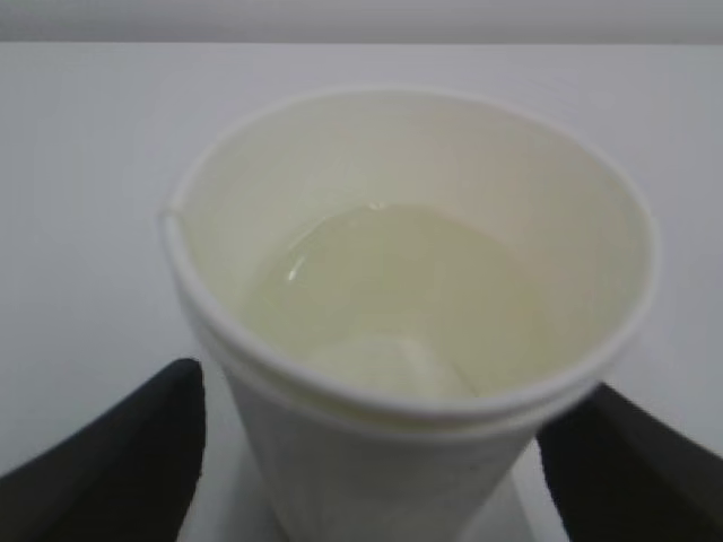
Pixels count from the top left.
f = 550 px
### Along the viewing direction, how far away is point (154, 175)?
Estimated at 237 mm.

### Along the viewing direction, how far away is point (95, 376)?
Estimated at 161 mm.

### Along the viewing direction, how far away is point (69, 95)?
Estimated at 284 mm.

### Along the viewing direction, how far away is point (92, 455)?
Estimated at 79 mm.

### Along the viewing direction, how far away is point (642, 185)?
Estimated at 252 mm.

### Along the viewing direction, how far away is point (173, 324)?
Estimated at 177 mm.

